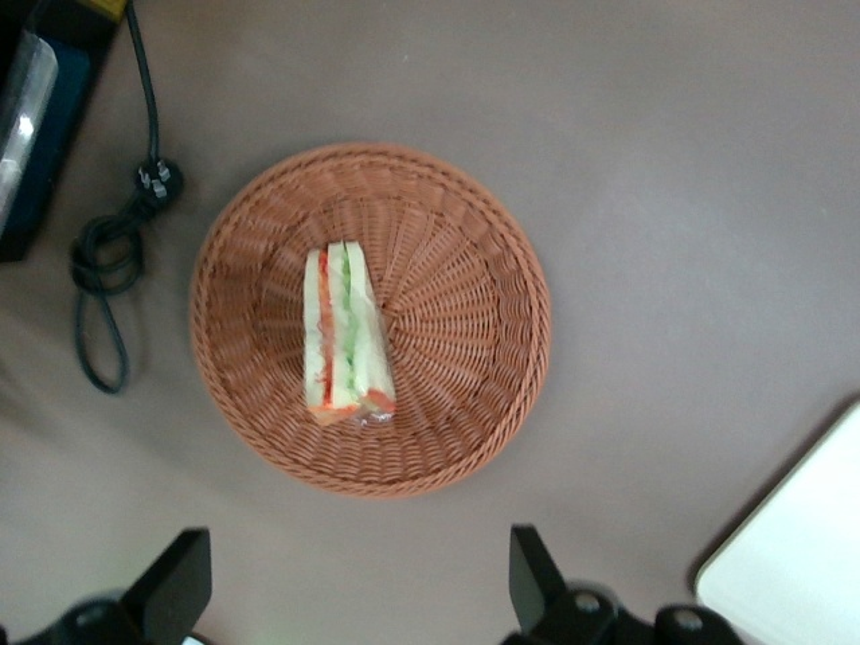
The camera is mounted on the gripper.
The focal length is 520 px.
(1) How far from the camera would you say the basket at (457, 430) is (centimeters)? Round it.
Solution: about 47 cm
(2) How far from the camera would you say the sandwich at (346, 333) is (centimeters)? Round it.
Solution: about 40 cm
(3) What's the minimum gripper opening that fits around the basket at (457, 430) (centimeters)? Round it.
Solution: about 29 cm
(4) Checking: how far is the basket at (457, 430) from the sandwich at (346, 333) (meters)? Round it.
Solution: about 0.14 m
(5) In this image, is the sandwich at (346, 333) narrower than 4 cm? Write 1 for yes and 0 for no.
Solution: 0
